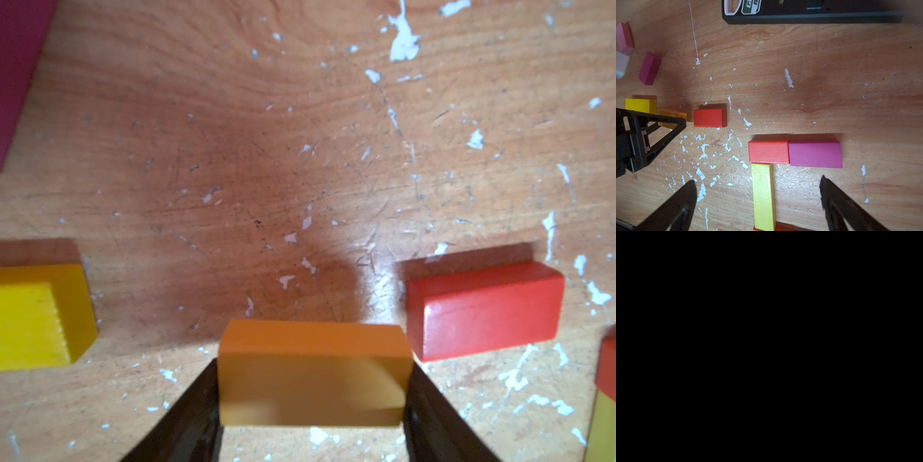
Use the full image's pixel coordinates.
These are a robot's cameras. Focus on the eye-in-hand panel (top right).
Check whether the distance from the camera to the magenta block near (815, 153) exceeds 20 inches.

no

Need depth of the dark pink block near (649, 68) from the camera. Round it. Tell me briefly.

10 inches or so.

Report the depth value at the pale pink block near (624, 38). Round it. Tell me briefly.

Close to 11 inches.

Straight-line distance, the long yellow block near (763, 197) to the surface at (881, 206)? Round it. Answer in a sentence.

That's roughly 6 inches.

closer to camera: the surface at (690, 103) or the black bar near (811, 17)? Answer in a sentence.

It's the black bar near (811, 17).

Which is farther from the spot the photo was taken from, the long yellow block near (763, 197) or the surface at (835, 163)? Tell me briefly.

Looks like the long yellow block near (763, 197).

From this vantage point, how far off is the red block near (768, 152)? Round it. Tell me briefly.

Close to 7 inches.

